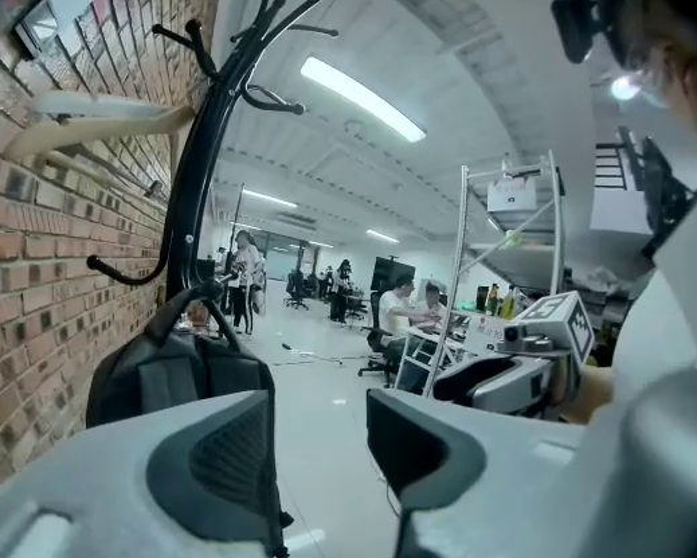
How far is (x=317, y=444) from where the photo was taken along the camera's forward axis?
1087mm

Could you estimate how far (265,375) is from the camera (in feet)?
0.762

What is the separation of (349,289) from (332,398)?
239.8 cm

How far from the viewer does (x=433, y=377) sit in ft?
3.959

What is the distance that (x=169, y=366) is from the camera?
145 millimetres

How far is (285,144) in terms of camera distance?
262.6 centimetres

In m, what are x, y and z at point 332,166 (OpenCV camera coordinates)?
(-0.229, -1.856, 3.131)

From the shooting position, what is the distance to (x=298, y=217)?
402.4 cm

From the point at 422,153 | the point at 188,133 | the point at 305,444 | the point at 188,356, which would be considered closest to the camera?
the point at 188,356

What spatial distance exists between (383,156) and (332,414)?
3.131 meters

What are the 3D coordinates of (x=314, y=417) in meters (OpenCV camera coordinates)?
(-0.238, 1.066, 1.337)

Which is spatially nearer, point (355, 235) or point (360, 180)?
point (360, 180)

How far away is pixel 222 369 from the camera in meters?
0.204

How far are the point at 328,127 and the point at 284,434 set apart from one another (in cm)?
305.8

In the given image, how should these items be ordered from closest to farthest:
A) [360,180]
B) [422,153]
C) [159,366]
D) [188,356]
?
[159,366]
[188,356]
[422,153]
[360,180]

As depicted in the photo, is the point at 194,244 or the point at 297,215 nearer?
the point at 194,244

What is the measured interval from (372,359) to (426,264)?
2.634 metres

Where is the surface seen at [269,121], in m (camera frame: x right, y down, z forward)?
(-0.946, -2.047, 2.153)

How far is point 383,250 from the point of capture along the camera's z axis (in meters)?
4.301

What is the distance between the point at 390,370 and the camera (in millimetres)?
2224

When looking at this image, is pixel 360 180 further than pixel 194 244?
Yes

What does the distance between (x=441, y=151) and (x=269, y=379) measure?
3.045 metres

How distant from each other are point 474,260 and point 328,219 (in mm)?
3333
